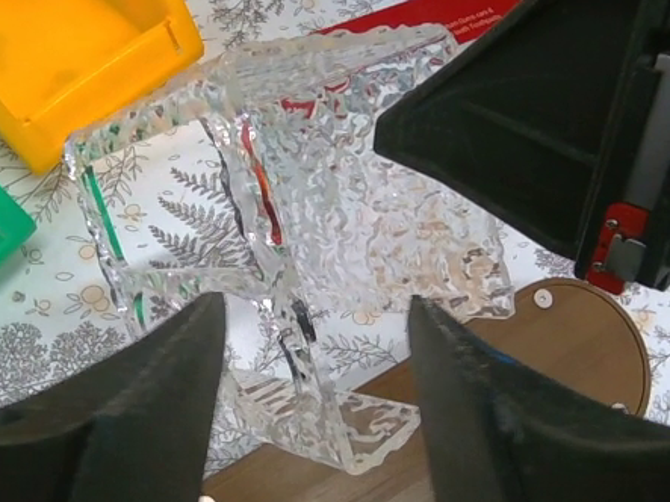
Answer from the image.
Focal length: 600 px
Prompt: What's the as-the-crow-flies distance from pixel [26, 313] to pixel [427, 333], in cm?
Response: The distance is about 25.4 centimetres.

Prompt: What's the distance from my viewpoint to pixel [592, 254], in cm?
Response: Maybe 12.9 centimetres.

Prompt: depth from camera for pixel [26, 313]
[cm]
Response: Approximately 30.6 centimetres.

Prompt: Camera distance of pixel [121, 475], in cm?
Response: I'd estimate 7.7 centimetres.

